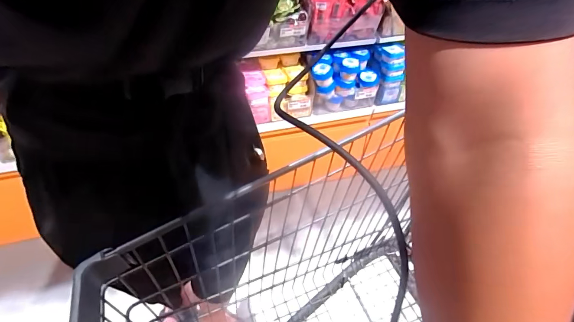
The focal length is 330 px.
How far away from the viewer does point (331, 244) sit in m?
0.638

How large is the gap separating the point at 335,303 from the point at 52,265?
3.547ft

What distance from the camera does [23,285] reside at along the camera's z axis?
110.2 centimetres

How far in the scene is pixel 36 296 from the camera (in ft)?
3.615

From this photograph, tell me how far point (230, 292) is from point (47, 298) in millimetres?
912

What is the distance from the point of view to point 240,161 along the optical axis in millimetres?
575

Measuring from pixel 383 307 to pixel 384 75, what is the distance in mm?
817

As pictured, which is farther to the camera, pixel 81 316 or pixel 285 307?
pixel 285 307

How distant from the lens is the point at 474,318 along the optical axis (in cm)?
15.2

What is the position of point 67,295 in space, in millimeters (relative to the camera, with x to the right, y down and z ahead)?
(-762, 469, 1149)

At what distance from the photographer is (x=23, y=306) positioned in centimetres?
106.4

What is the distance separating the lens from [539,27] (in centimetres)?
12.2

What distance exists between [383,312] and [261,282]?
0.868 feet

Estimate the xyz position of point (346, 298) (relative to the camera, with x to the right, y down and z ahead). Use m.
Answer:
(0.121, 0.283, 0.677)

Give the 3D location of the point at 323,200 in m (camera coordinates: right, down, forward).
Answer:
(0.060, 0.064, 0.537)

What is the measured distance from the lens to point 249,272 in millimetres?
576

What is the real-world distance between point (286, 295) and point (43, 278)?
980 millimetres

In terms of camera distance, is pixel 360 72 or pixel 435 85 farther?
pixel 360 72

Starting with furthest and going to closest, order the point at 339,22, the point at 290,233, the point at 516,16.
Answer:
the point at 339,22
the point at 290,233
the point at 516,16

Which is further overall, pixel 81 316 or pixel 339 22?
pixel 339 22

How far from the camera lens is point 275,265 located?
0.596 metres

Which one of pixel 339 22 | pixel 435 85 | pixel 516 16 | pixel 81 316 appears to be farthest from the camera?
pixel 339 22

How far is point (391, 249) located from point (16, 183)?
1360 mm
